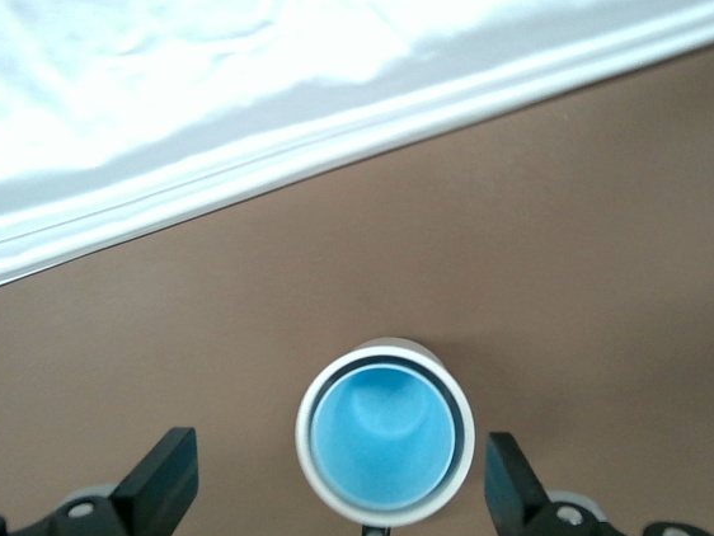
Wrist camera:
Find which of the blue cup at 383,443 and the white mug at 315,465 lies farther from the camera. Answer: the blue cup
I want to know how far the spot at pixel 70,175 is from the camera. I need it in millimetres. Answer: That's 367 millimetres.
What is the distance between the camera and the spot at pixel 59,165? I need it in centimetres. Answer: Roughly 36.9 centimetres from the viewpoint.
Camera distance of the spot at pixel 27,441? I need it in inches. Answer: Somewhere near 14.6 inches.
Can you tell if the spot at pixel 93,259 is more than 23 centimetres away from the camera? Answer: yes
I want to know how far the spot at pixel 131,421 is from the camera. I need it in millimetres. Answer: The depth is 362 millimetres.
